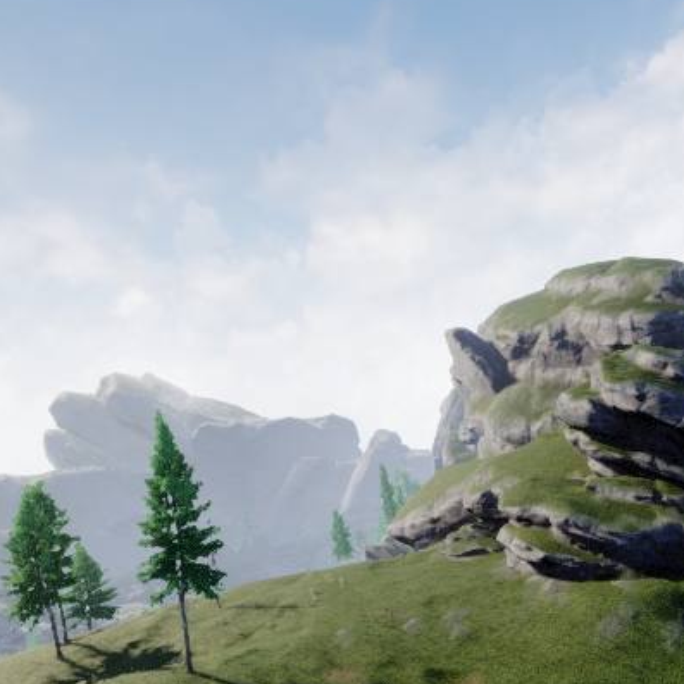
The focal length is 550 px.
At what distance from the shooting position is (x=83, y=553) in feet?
198

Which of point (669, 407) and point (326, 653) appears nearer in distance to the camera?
point (326, 653)

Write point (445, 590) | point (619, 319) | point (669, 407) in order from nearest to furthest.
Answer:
point (669, 407)
point (445, 590)
point (619, 319)

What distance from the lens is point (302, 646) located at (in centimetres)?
3366

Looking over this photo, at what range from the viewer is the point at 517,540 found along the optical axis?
125 ft

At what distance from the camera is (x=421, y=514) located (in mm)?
58192

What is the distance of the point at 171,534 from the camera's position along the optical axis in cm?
3293

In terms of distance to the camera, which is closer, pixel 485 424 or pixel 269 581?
pixel 269 581

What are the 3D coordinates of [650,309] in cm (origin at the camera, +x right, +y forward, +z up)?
(3461, 5907, 351)

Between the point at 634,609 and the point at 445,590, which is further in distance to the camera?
the point at 445,590

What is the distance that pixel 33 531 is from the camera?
43.8 metres

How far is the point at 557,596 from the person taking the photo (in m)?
33.3

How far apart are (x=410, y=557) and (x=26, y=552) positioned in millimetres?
31442

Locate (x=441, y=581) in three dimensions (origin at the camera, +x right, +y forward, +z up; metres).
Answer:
(7.88, 40.67, -18.95)

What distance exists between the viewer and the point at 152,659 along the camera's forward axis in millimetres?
38564

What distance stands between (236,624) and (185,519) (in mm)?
15536

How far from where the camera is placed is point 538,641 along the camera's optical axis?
29.7m

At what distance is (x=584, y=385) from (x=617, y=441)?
21.6 ft

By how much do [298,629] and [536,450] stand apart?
93.1 feet

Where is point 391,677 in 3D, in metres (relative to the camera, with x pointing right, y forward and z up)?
(2.83, 29.11, -19.26)

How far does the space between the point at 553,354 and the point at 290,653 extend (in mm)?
51491

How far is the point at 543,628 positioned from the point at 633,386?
18236 millimetres

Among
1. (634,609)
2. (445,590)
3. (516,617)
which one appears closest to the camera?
(634,609)
